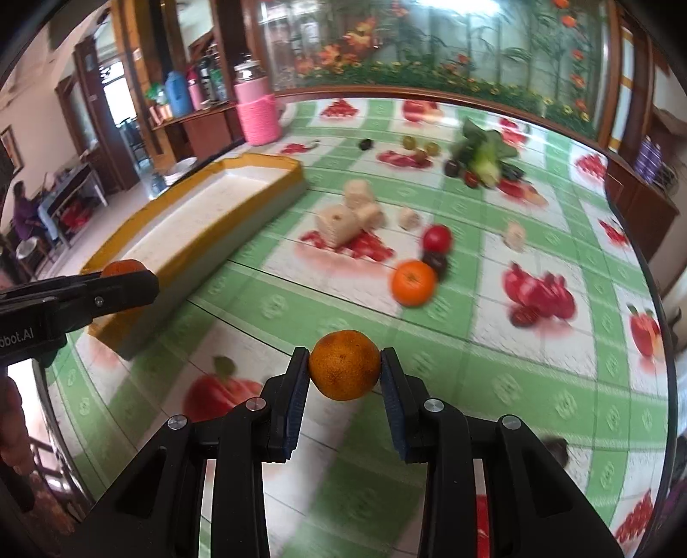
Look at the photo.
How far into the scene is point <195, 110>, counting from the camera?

Depth: 123.0 cm.

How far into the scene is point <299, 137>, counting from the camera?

Depth: 47.8 cm.

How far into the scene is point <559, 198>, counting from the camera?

Depth: 29.6 cm.

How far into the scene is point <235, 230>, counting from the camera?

Depth: 23.9 cm.

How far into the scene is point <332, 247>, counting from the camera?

Depth: 24.5 cm.

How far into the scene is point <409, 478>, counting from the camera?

Depth: 12.2 cm.

